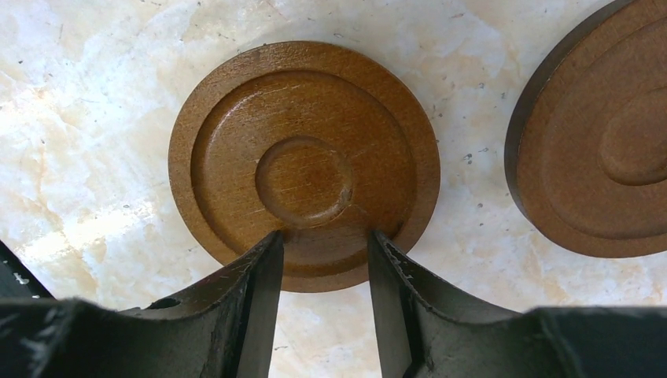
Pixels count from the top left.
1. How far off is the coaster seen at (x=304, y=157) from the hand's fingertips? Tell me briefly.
3.6cm, roughly.
